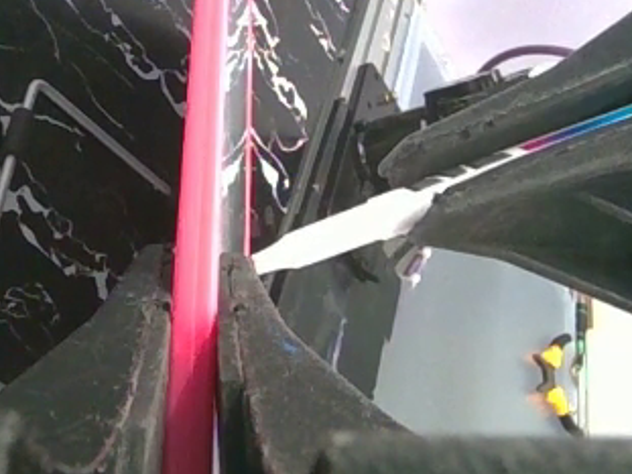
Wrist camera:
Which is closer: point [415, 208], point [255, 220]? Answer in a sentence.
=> Of point [415, 208] and point [255, 220], the shallower in depth is point [415, 208].
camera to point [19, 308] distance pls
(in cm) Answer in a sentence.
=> Point [19, 308] appears at a camera distance of 35.8 cm.
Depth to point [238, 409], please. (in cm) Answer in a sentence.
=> The camera sees point [238, 409] at a depth of 8.4 cm.
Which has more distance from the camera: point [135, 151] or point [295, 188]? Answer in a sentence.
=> Between point [295, 188] and point [135, 151], the object deeper in the scene is point [295, 188].
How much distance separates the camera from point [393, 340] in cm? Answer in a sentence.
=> The scene depth at point [393, 340] is 67.4 cm.
